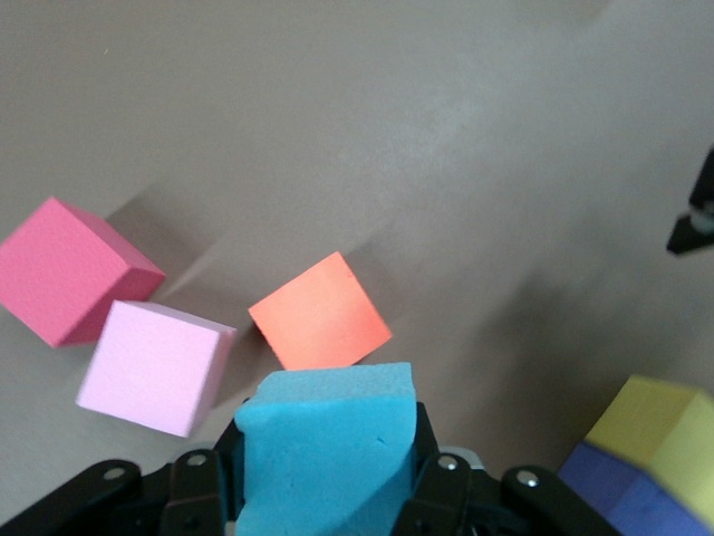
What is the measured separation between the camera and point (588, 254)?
0.329 m

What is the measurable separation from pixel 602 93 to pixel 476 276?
0.597 ft

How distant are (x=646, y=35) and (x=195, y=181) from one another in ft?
1.230

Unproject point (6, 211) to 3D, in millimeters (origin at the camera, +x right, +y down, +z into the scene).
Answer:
(-241, -42, 292)

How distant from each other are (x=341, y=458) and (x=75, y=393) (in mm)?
248

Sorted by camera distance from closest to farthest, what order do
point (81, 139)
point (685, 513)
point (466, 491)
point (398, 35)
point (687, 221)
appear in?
point (466, 491)
point (687, 221)
point (685, 513)
point (81, 139)
point (398, 35)

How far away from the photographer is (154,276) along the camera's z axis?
27.9 cm

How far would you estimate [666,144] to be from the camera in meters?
0.343

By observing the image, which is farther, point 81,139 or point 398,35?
point 398,35

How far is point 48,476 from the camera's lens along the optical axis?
281 millimetres

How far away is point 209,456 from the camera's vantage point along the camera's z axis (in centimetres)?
11.5

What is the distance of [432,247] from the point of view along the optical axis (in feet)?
1.043

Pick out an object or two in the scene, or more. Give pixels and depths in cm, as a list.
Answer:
- light blue block (326, 446): 12.4 cm

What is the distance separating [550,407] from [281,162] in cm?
26.6

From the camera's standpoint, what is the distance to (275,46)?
1.046ft

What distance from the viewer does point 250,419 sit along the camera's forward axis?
127mm

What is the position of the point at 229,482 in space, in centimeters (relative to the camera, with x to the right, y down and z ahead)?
(-3.7, 5.9, 12.0)

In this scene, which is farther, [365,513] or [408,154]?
[408,154]
